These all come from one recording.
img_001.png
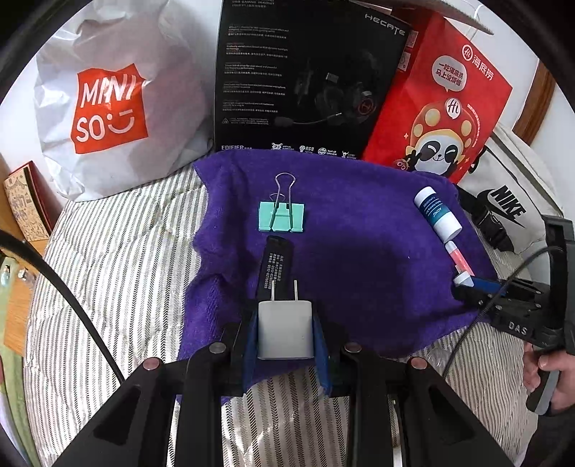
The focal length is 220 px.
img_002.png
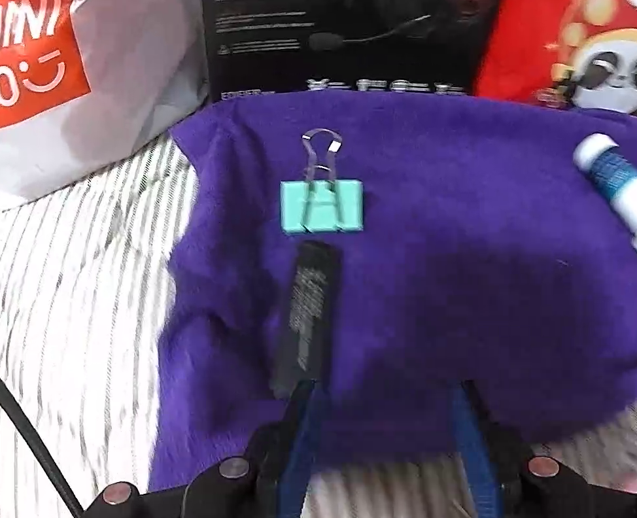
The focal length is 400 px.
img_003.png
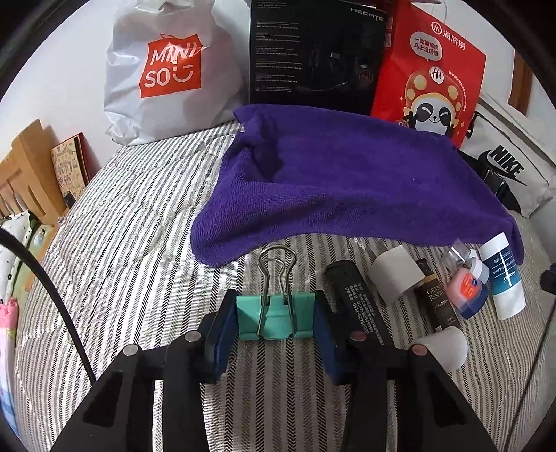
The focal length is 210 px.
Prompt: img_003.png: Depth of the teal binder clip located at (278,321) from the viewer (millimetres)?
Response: 107 mm

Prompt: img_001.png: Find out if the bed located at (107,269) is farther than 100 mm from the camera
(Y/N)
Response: Y

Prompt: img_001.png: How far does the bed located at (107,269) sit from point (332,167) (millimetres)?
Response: 267 mm

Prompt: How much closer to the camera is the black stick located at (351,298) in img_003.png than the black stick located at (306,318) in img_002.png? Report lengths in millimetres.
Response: 58 mm

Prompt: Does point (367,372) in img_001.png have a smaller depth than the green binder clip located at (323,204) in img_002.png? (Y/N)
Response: Y

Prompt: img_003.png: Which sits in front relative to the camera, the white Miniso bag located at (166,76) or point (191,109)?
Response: the white Miniso bag located at (166,76)

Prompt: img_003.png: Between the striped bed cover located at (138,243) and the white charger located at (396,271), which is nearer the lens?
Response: the white charger

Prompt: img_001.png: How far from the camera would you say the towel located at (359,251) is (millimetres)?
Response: 210 mm

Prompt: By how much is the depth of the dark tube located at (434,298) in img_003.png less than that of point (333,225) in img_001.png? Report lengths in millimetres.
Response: 109 mm

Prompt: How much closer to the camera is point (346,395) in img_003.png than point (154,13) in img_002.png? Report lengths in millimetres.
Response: 109 mm

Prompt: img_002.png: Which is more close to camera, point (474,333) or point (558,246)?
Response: point (474,333)

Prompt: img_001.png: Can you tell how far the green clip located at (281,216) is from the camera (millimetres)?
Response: 202 mm

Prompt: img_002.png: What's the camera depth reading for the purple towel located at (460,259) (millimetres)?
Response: 208 mm

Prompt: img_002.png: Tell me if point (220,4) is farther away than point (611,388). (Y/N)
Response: Y

